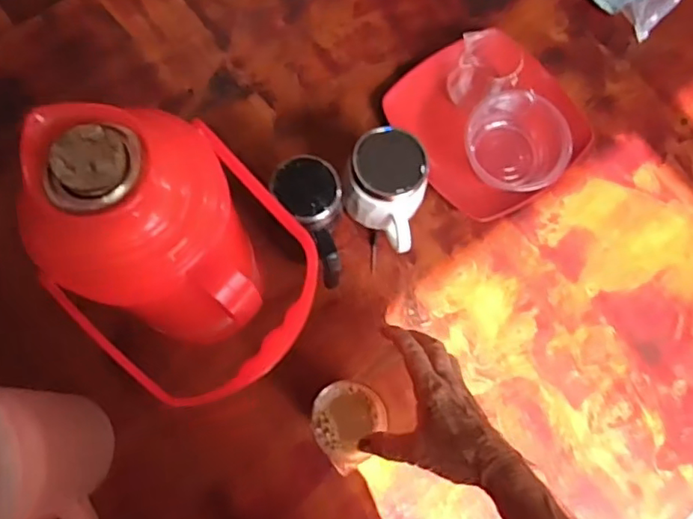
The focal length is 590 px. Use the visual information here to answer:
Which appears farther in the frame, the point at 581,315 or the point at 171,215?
the point at 581,315

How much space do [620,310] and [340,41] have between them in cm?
46.0

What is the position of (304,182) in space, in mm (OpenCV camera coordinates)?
(-49, -92, 676)

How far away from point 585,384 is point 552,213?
0.19m

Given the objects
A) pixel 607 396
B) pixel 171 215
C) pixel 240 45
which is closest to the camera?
pixel 171 215

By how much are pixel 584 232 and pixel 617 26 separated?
0.912ft

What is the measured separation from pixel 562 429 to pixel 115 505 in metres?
0.45

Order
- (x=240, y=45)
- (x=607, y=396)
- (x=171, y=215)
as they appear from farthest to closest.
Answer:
(x=240, y=45), (x=607, y=396), (x=171, y=215)

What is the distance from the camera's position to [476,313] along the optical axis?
65.4 centimetres

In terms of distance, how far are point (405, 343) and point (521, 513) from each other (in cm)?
14.8

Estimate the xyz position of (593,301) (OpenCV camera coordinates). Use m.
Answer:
(0.275, 0.044, 0.664)

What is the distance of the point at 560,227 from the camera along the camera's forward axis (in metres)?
0.68

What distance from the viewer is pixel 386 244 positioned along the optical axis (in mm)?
661

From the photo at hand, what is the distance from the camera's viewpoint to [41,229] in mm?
332

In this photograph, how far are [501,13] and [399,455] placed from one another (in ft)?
1.89

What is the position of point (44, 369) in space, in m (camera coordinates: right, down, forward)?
(-0.305, 0.108, 0.606)

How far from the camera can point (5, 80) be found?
0.67 m

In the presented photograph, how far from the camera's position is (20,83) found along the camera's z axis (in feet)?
2.22

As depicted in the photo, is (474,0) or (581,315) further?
(474,0)

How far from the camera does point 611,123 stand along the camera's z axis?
0.71 meters

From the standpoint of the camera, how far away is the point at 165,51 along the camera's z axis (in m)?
0.70

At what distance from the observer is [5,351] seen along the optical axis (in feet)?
2.02

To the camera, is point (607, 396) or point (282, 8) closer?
point (607, 396)
